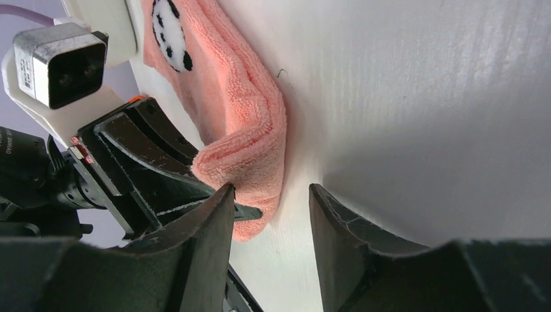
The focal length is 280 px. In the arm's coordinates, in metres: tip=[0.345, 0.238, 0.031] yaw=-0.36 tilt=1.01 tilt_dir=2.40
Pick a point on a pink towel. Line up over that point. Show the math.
Pink towel: pixel (197, 51)
Spot straight below the gripper: (306, 173)
Error right in the image ≈ -0.090 m
Error up in the image ≈ 0.054 m
Image right, in the arm's axes = (cos(yaw), sin(yaw)) = (cos(-0.36), sin(-0.36)) = (0.936, -0.352)
Image up, in the arm's axes = (-sin(yaw), cos(yaw)) = (0.352, 0.936)
Move = error right · image right + error up · image up = -0.090 · (0.936, -0.352) + 0.054 · (0.352, 0.936) = (-0.065, 0.082) m
New position = tip + move = (0.345, 0.238) + (-0.065, 0.082) = (0.280, 0.320) m
Distance to move = √((-0.065)² + 0.082²) = 0.105 m
Lined up already (within 0.02 m)? 0.105 ≥ 0.02, so no
